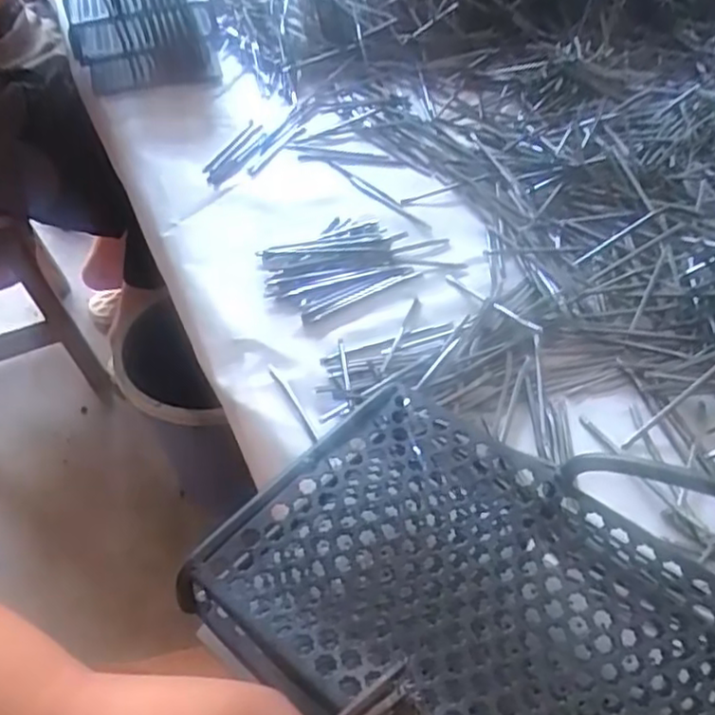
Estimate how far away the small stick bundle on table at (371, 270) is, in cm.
58.7
